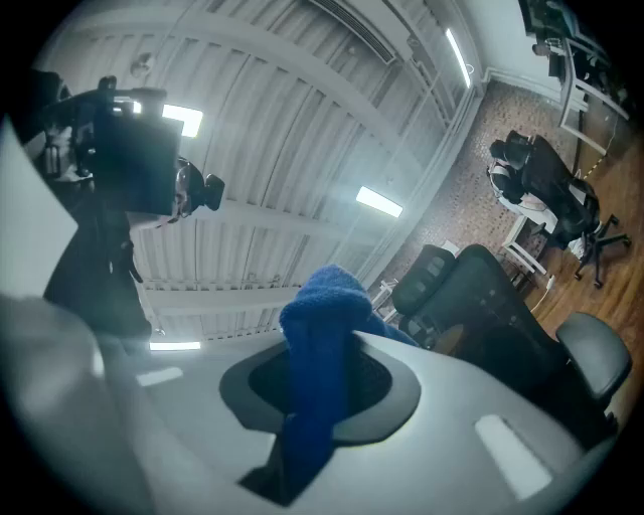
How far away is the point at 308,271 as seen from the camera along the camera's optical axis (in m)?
3.08

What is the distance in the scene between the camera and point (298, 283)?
3.18 m

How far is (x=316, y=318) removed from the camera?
85mm

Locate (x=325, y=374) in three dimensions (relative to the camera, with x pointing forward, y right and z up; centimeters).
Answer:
(7.7, 0.1, -7.1)

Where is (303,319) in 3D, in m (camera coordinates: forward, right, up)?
(0.084, -0.012, -0.037)

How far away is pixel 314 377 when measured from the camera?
0.08 m

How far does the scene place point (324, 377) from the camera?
0.08 metres

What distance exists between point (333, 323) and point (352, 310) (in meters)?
0.01

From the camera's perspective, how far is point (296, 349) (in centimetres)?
8.0

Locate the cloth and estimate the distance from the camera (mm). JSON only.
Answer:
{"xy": [320, 333], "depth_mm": 83}

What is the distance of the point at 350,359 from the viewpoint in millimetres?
86

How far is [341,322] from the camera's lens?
8.9 centimetres
